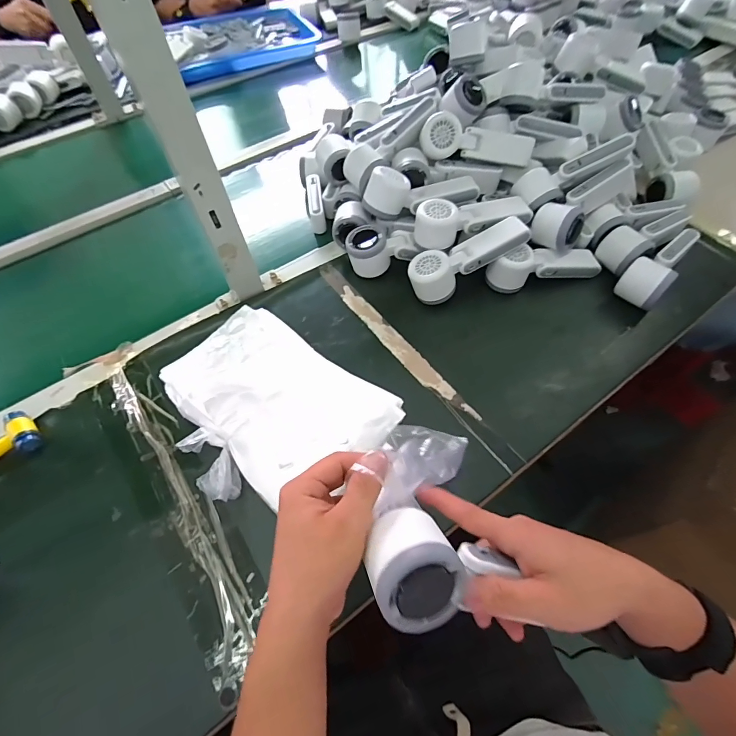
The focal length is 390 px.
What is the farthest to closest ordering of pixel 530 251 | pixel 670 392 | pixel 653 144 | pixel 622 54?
1. pixel 670 392
2. pixel 622 54
3. pixel 653 144
4. pixel 530 251

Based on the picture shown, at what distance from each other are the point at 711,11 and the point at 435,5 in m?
0.682

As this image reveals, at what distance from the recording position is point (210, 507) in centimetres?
42.1

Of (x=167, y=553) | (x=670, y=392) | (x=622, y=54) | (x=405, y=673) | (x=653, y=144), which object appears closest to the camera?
(x=167, y=553)

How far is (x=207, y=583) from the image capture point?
38.7 cm

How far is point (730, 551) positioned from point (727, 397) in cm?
94.9

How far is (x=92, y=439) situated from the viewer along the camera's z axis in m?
0.471

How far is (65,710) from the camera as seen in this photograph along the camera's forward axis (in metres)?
0.366

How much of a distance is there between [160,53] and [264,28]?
3.344 feet

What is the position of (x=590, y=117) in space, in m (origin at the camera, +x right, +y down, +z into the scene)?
(0.352, -0.395, 0.622)

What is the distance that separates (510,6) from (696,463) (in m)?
1.378

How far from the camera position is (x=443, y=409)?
0.479 m

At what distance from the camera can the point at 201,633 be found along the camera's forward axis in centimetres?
36.6

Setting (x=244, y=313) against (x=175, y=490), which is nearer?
(x=175, y=490)

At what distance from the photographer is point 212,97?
1.018 meters

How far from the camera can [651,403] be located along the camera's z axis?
1.190 m

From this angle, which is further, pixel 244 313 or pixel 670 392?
pixel 670 392

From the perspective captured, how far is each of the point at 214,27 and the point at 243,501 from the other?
129.3 centimetres

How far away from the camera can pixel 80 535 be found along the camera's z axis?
41.9 centimetres

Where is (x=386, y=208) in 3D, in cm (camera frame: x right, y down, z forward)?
(2.7, -23.2, 57.5)

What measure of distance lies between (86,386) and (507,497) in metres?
1.117

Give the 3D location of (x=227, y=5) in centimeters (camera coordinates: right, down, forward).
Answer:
(-40.4, -104.1, 115.3)
